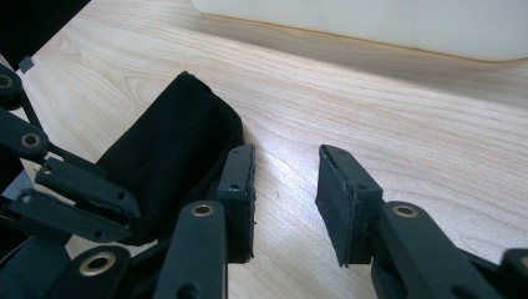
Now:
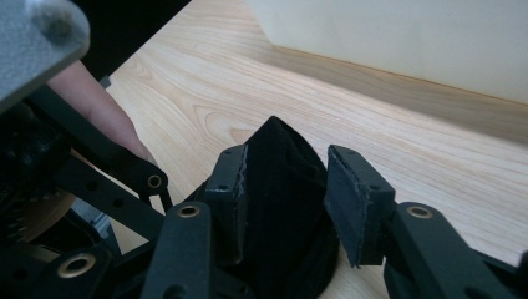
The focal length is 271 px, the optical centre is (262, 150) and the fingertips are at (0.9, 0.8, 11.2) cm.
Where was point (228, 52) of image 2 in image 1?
[158, 23]
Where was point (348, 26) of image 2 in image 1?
out of view
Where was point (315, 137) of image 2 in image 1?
[237, 92]
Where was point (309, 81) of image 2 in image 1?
[234, 44]
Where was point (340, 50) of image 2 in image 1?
[258, 11]
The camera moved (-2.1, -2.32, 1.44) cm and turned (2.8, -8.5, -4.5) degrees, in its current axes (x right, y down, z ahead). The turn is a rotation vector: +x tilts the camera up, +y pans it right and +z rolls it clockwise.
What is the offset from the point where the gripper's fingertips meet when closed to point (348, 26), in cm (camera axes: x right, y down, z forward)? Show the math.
Match in image 1: out of view, so can't triangulate
Depth ≈ 17.0 cm
Right of the camera = (x - centre x) * depth / focal length = (348 - 262) * 17.0 / 271 = 5.4 cm
Down from the camera = (y - centre y) * depth / focal length = (26 - 150) * 17.0 / 271 = -7.8 cm
Offset = (right, down, depth) - fingertips = (5.4, -7.8, 17.0) - (0.9, 0.8, 11.2) = (4.5, -8.6, 5.8) cm
Between the fingers? no
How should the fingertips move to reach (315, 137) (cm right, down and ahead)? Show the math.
Match in image 1: (237, 92)
Lens distortion: small
With the camera's turn undone = (237, 92) rotated by (-2.8, 8.5, 4.5) degrees = (281, 106)
Disparity in x = 281 - 315 = -34 px
Pixels from centre = 281 - 262 = 19 px
Depth = (focal length * move right - pixels from centre * move ahead) / disparity = (271 * (-2.1) - 19 * 1.44) / (-34) = (-569.1 - 27.36) / (-34) = -596.46 / (-34) = 17.5 cm
Right of the camera = (x - centre x) * depth / focal length = (315 - 262) * 17.5 / 271 = 3.4 cm
Down from the camera = (y - centre y) * depth / focal length = (137 - 150) * 17.5 / 271 = -0.8 cm
Offset = (right, down, depth) - fingertips = (3.4, -0.8, 17.5) - (0.9, 0.8, 11.2) = (2.5, -1.6, 6.3) cm
Between the fingers? no
